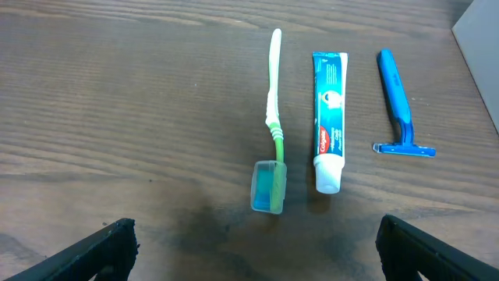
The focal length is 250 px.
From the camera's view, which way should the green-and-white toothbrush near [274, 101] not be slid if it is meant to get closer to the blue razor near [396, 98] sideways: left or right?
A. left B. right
A
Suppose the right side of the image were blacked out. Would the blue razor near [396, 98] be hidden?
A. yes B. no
A
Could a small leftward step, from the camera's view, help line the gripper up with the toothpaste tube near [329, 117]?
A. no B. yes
A
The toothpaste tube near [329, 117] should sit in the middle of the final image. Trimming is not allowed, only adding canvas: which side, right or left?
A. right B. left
A
